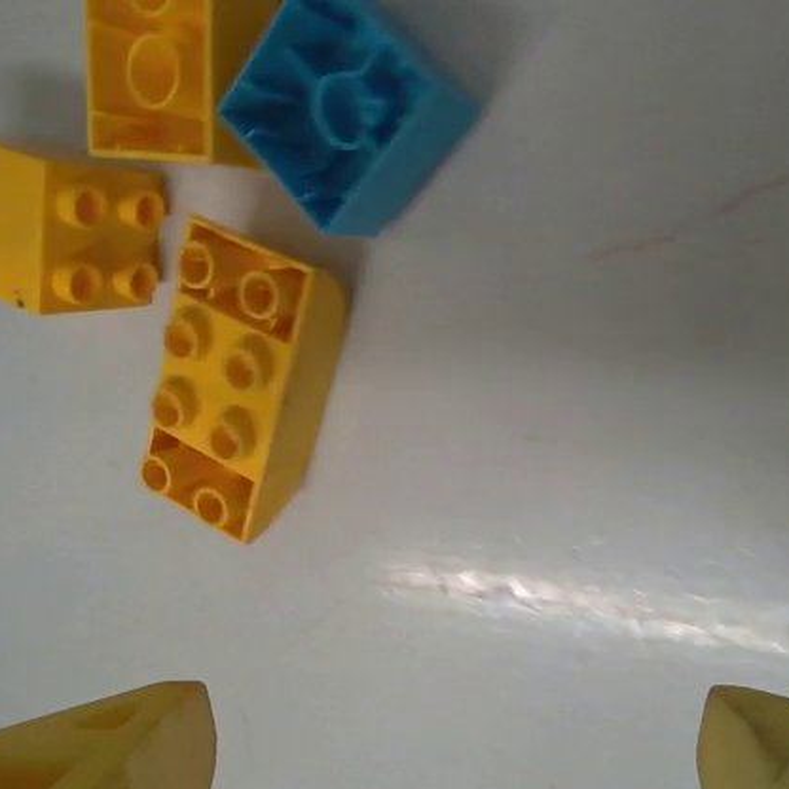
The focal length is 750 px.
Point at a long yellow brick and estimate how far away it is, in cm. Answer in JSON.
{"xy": [239, 376], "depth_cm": 15.1}
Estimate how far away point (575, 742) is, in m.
0.163
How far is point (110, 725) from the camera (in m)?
0.079
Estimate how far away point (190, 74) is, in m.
0.139
